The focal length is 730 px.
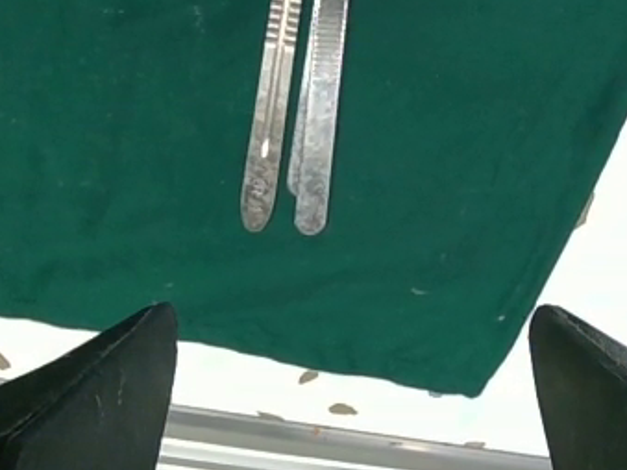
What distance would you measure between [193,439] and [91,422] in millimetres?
246

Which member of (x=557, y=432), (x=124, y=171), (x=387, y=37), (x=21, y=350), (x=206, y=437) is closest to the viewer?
(x=557, y=432)

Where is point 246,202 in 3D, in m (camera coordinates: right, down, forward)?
(-0.024, -0.012, 0.263)

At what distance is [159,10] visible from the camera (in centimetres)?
22.7

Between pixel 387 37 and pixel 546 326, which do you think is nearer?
pixel 546 326

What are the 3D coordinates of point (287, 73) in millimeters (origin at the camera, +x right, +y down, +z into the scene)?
(-8, -53, 237)

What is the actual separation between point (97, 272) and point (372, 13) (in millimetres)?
141

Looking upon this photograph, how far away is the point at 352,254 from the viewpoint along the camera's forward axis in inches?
10.84

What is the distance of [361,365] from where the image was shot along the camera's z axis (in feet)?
1.00

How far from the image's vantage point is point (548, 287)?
0.29 meters

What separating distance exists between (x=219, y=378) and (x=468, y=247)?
123mm

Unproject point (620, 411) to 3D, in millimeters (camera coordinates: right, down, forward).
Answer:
(42, 24, 96)

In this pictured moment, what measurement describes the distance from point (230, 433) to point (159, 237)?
113 millimetres

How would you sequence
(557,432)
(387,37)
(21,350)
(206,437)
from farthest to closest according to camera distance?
(206,437)
(21,350)
(387,37)
(557,432)

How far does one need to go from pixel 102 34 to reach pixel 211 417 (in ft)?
0.58

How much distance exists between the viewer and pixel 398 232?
0.884 feet

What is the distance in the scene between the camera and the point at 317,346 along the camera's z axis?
29.9cm

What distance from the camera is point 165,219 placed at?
26.8cm

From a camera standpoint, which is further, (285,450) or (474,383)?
(285,450)

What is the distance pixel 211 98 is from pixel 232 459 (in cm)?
18.3

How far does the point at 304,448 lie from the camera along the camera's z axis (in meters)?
0.34

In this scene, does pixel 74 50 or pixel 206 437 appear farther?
pixel 206 437

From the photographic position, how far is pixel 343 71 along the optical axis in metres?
0.24
